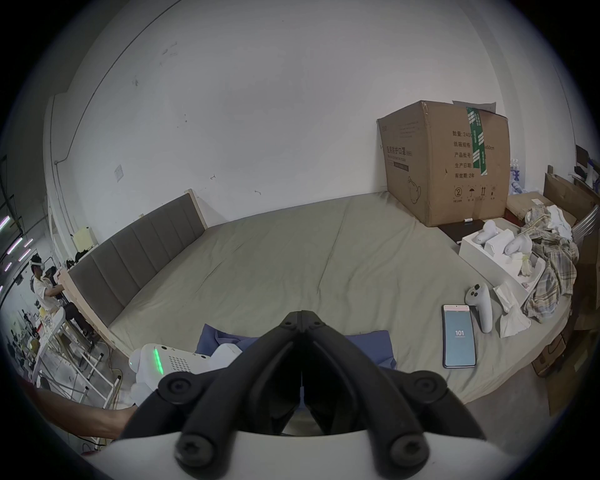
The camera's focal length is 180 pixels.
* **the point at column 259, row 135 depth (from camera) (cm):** 106
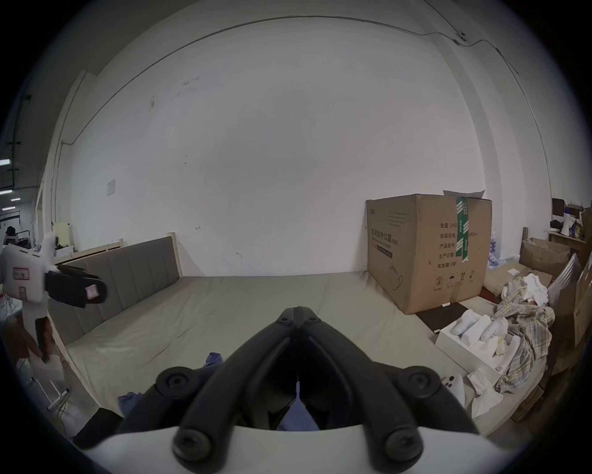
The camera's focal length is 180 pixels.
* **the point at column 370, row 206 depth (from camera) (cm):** 106
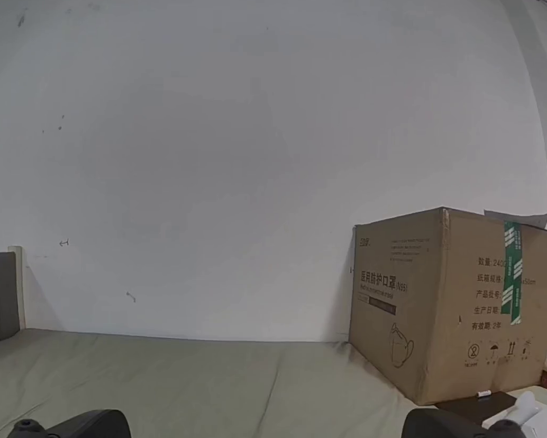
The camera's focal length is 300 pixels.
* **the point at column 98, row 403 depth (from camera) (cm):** 51
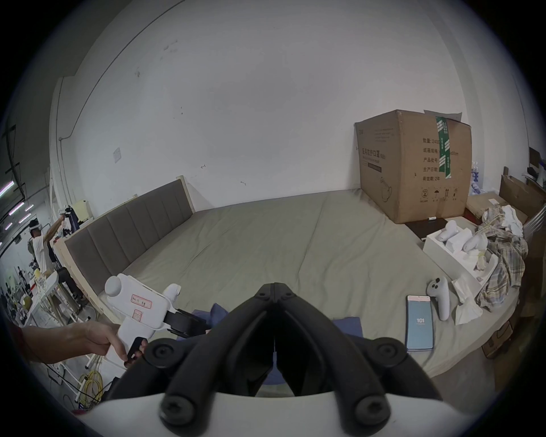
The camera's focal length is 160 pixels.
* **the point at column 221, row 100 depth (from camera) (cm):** 102
